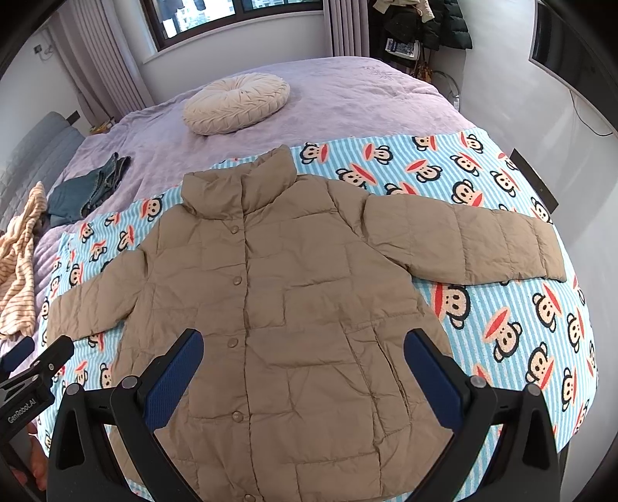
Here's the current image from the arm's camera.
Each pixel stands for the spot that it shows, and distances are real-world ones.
The segment joining point (388, 276) and point (168, 155) has a length of 76 cm.
The range from the camera to point (440, 293) is 32 cm.
Point (388, 276) is at a depth of 32 cm.
Between point (123, 131) and point (299, 102), the one more in the foreground is point (299, 102).
The range from the camera to point (168, 155) is 64 cm.
